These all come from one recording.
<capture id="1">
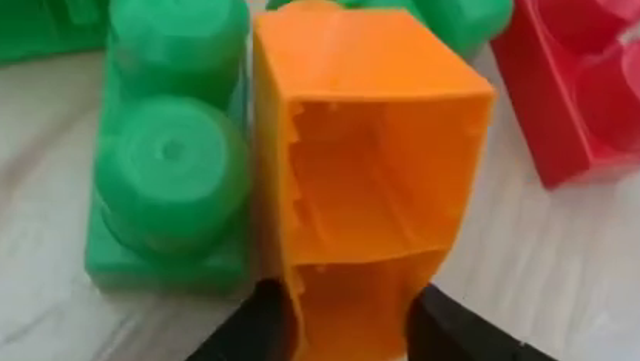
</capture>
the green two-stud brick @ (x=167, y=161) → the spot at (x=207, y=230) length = 1.3 cm
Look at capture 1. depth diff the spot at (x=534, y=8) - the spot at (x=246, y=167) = 5.3 cm
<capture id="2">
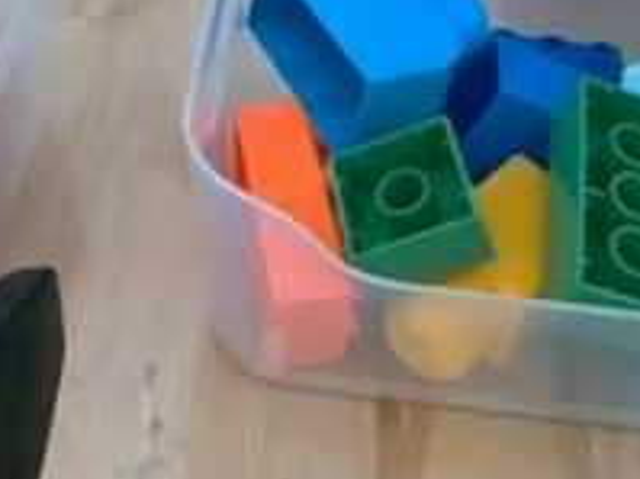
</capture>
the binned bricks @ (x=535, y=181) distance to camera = 27.3 cm
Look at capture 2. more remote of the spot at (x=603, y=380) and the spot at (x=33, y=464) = The spot at (x=603, y=380)
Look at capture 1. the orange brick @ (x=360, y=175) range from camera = 9.5 cm
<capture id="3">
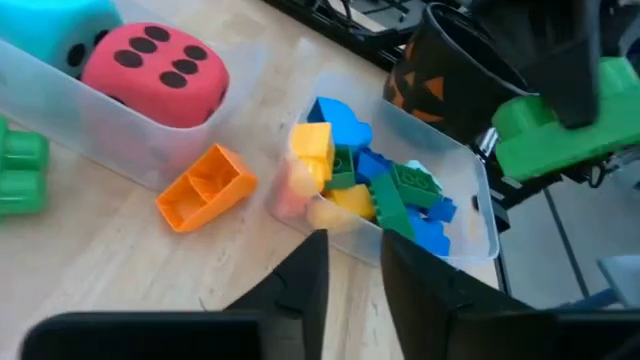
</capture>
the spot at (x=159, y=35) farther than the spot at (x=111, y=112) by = 4.0 cm
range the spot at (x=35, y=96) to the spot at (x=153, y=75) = 7.5 cm
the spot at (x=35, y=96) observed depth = 20.5 cm
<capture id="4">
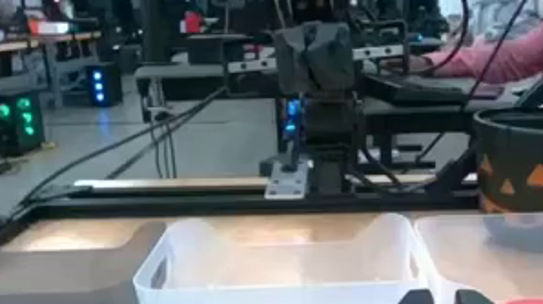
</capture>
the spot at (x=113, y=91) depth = 498.6 cm
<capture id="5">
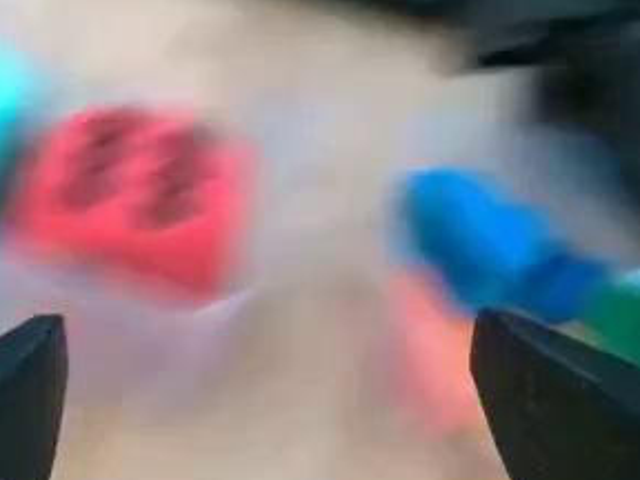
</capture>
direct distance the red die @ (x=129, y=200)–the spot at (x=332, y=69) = 29.6 cm
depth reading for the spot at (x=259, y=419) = 30.0 cm
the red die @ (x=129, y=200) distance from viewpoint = 24.6 cm
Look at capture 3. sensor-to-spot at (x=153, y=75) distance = 20.9 cm
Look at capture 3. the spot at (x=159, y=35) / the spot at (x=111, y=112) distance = 7.6 cm
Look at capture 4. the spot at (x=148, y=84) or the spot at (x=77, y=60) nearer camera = The spot at (x=148, y=84)
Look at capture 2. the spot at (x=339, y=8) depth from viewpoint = 27.3 cm
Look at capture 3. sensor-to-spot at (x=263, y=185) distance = 30.3 cm
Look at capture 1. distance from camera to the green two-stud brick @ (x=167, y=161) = 8.0 cm
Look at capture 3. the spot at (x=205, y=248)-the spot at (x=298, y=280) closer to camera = The spot at (x=298, y=280)
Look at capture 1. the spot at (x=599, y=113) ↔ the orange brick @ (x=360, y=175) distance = 7.2 cm
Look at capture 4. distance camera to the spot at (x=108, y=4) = 489.7 cm
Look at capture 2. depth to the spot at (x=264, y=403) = 27.3 cm
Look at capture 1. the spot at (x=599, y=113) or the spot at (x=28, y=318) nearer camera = The spot at (x=28, y=318)
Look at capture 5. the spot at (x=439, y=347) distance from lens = 31.0 cm
